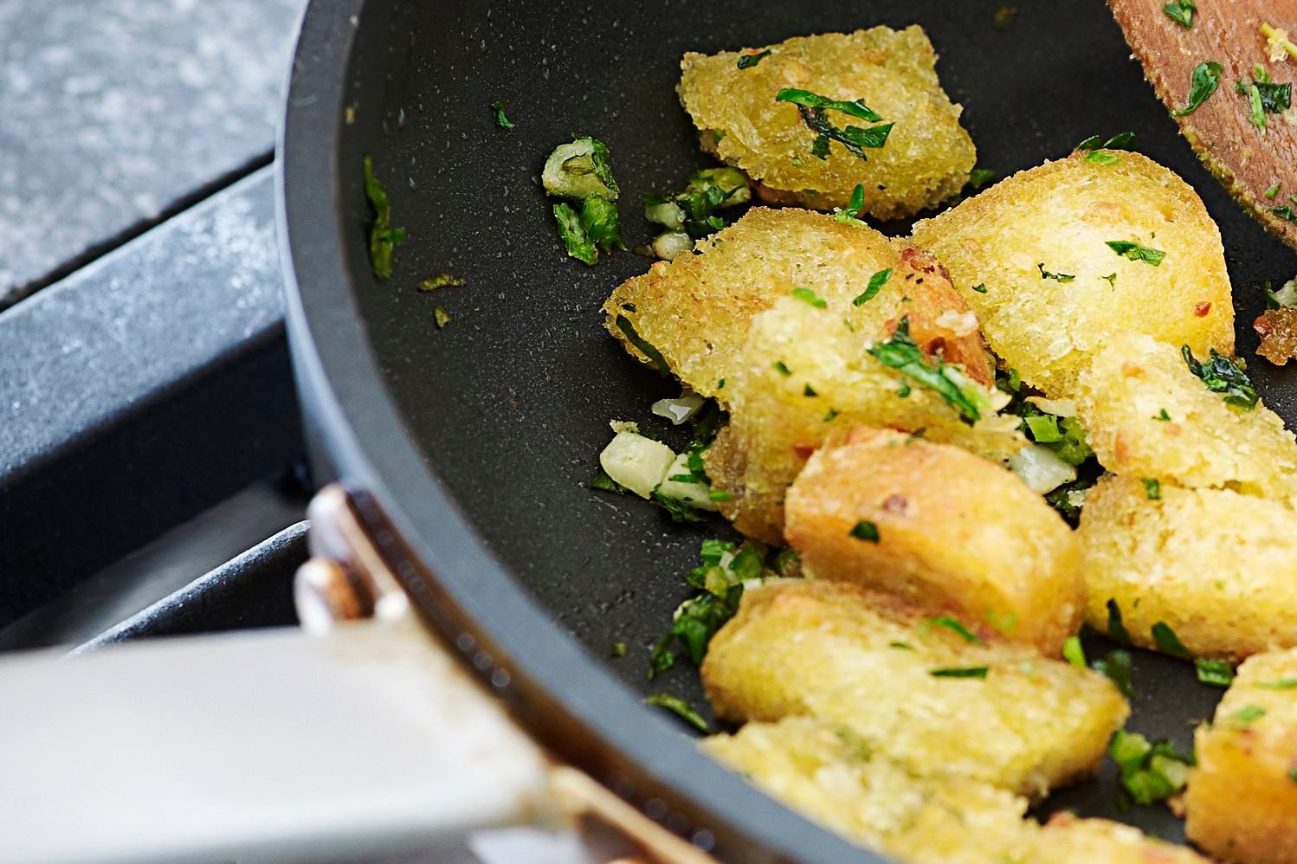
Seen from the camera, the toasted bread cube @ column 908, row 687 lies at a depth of 363 mm.
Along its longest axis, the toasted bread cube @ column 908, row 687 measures 30 mm.
